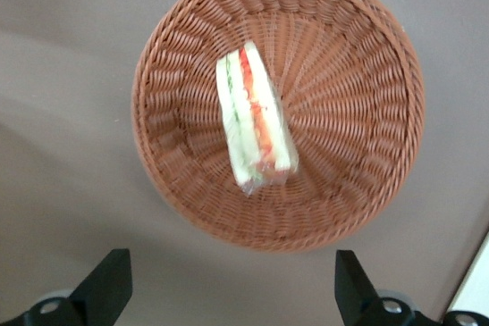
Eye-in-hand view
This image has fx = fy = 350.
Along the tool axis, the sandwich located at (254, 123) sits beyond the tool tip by 6 in.
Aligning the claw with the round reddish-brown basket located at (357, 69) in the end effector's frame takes 5 in to the right and 4 in up.
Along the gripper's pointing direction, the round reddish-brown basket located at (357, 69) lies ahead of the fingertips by 9 in.
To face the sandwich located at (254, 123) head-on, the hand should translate 0 in to the right and 2 in up.
